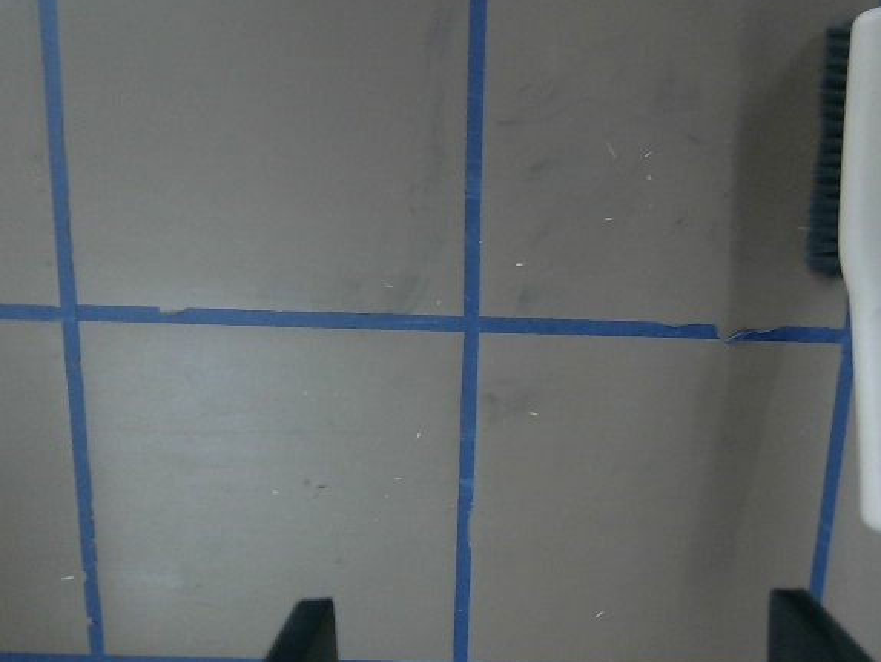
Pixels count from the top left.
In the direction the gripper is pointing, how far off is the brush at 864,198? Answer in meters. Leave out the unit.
0.226
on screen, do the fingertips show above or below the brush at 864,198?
below
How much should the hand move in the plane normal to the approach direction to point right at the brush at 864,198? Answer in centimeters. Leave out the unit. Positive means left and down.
-17.9, -11.6
